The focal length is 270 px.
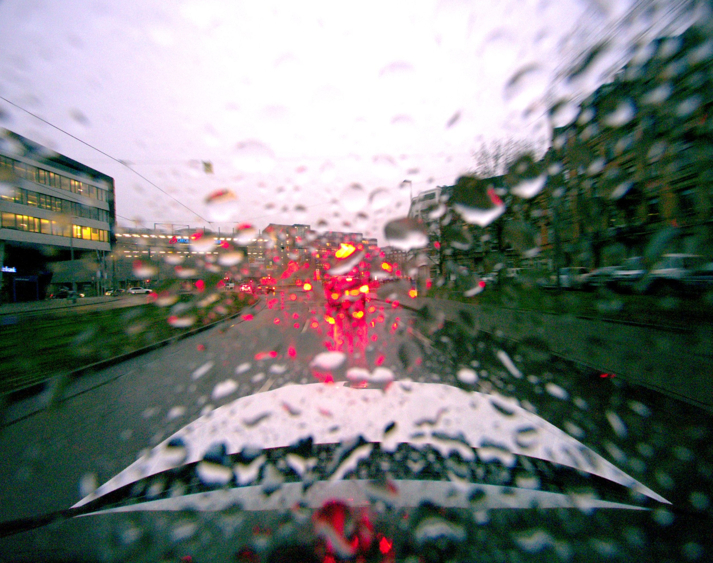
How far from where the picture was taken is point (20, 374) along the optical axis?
4331mm

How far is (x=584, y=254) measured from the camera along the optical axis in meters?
31.4

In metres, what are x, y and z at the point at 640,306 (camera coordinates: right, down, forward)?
(8.26, 0.77, 7.90)

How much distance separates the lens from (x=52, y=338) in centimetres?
779

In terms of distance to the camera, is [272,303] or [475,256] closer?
[475,256]

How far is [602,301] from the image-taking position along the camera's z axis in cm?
937

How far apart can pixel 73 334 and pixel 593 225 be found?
4136 cm

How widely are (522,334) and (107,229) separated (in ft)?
217

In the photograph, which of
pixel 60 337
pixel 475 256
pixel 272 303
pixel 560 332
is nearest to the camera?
pixel 560 332

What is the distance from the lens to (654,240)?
76.6 ft

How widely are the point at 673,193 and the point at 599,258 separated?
9231 millimetres

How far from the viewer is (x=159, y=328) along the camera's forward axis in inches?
339

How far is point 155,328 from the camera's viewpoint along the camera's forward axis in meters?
8.84

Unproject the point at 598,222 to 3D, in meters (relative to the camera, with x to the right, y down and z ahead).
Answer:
(26.08, -6.21, 29.33)

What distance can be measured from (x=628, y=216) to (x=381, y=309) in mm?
28142

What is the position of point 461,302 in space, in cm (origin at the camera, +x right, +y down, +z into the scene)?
(533, 118, 1420)

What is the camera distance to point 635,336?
5390 millimetres

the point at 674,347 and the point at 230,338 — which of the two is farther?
the point at 230,338

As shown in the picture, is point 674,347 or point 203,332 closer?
point 674,347

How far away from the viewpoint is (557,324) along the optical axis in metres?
7.07

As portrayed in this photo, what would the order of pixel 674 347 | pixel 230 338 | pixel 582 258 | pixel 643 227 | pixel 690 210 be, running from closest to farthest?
pixel 674 347
pixel 230 338
pixel 690 210
pixel 643 227
pixel 582 258

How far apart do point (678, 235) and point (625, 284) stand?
1786 centimetres

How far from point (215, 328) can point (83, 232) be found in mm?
59215
